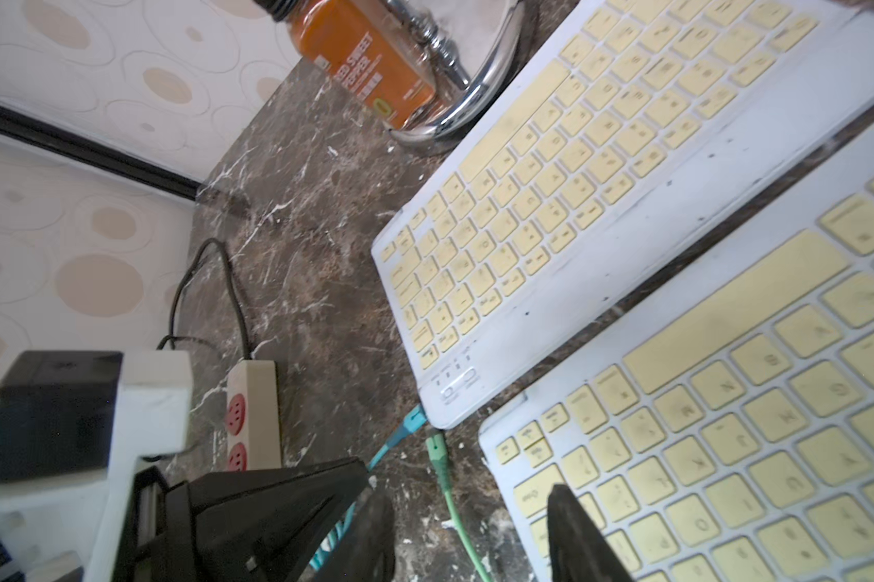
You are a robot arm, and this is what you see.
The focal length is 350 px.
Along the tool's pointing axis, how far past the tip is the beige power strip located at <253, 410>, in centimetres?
19.2

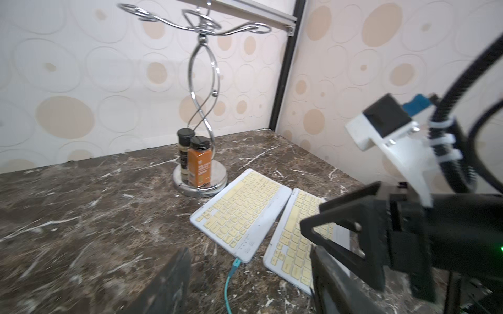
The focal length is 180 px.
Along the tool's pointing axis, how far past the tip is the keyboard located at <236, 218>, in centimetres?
22.5

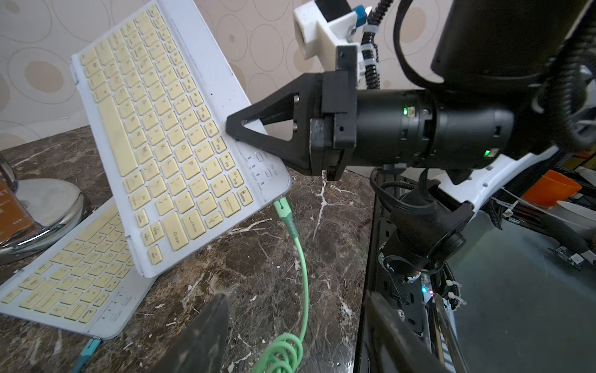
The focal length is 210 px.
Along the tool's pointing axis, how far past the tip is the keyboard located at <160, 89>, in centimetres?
15.7

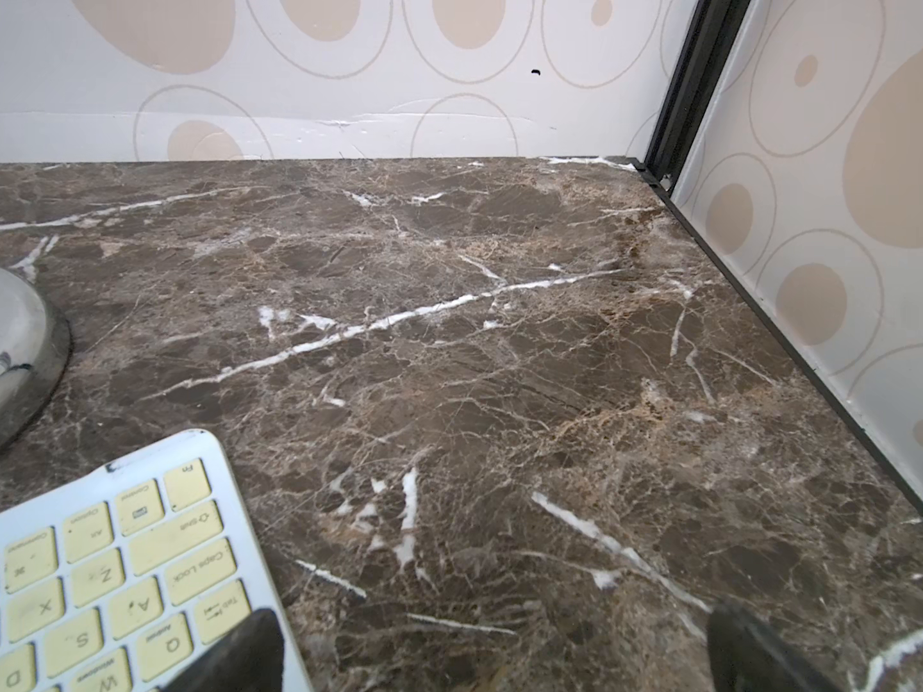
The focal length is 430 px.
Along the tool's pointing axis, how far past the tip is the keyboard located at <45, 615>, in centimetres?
3.0

